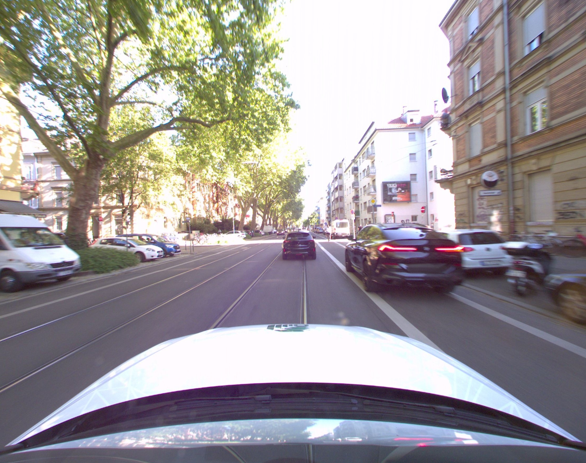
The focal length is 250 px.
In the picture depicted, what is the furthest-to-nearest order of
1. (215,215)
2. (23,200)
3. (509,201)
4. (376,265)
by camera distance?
(215,215) → (23,200) → (509,201) → (376,265)

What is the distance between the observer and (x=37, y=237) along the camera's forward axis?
9.30m

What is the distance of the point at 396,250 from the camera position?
5110mm

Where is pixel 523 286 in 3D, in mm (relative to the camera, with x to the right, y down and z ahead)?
(5131, 1218, 5905)

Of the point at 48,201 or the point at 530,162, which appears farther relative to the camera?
the point at 48,201

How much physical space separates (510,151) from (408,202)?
2158cm

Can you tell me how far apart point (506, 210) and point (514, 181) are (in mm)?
1459

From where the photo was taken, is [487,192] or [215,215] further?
[215,215]

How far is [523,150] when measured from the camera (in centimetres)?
1249

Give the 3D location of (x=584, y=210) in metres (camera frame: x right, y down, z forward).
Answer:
(11.00, -0.78, 10.05)

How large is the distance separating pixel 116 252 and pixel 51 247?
4.20 metres

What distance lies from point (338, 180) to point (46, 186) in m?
54.1

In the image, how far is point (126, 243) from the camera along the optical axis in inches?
519

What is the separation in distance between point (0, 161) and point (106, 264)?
1552 cm

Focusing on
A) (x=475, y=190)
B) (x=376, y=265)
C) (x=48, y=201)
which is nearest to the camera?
(x=376, y=265)

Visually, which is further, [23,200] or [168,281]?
[23,200]

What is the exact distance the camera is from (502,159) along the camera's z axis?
13.3 meters

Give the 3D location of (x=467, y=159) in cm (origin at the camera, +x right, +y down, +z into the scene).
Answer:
(1088, -442, 1628)

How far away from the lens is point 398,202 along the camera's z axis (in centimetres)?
3435

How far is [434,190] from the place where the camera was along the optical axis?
32183 millimetres

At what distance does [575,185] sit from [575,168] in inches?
25.8

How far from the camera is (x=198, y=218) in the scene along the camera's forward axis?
5083cm

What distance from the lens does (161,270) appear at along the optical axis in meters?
10.6
